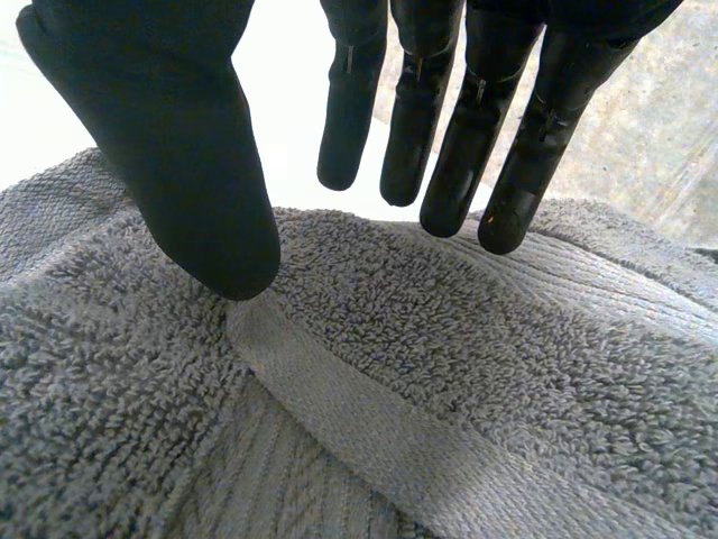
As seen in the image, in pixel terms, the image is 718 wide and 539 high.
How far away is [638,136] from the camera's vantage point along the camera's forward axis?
0.491 meters

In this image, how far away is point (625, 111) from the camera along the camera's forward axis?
500 mm

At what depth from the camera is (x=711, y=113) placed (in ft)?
1.465

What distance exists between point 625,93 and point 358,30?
0.497m

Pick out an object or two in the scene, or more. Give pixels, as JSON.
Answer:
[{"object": "flat woven band", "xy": [338, 417]}, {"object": "towel", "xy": [393, 372]}]

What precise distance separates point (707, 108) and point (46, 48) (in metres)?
0.578

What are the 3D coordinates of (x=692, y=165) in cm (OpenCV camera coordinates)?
(35.4, -10.5, 45.8)

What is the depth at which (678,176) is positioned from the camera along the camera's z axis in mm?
467

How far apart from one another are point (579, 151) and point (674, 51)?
0.131 metres

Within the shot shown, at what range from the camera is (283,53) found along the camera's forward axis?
713 millimetres

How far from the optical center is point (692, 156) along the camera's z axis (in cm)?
45.8

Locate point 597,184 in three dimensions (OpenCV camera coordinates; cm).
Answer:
(28.8, -9.6, 52.2)

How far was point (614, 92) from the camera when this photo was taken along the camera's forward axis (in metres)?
0.507

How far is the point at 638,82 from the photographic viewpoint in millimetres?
490

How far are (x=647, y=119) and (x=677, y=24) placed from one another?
0.098m
